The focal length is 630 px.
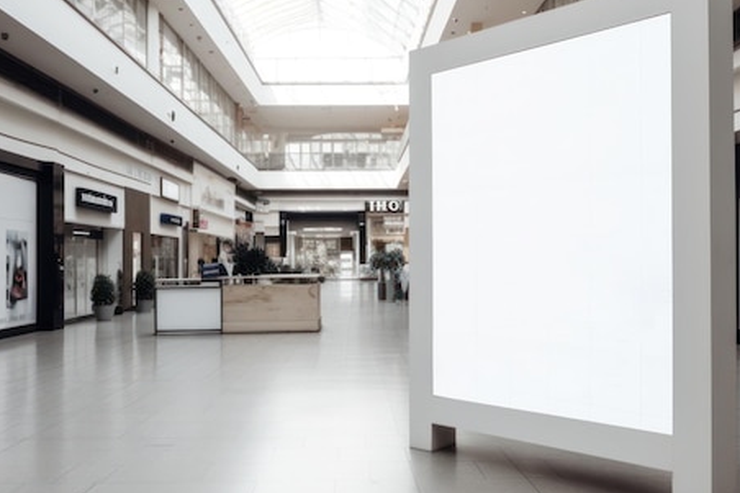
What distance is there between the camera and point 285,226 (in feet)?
141

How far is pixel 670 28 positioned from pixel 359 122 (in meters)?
38.5

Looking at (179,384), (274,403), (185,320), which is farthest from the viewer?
(185,320)

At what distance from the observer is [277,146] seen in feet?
139

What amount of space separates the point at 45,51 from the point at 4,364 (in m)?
6.10

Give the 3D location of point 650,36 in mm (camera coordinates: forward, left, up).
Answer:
(3602, -1596, 1191)

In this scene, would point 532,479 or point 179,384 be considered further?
point 179,384

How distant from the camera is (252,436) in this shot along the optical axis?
16.4 ft

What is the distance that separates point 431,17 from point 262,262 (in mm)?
11112

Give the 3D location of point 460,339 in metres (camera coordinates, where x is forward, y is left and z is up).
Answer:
(4.41, -0.64, -0.66)

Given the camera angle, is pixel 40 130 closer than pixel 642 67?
No

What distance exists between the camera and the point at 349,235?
48.1 meters

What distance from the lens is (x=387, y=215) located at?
142 ft

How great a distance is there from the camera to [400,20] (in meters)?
32.8

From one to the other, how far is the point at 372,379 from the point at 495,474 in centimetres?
358

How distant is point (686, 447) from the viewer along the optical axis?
3.38 m

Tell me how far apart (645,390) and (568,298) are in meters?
0.69

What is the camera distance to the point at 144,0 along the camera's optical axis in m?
18.6

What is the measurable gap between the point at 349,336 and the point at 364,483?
27.0 ft

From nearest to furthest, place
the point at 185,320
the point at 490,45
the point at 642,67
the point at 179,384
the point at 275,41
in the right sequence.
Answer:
the point at 642,67
the point at 490,45
the point at 179,384
the point at 185,320
the point at 275,41

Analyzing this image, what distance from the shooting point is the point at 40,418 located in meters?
5.63

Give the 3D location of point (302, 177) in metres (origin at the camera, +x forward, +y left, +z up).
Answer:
(39.29, 4.27, 4.30)
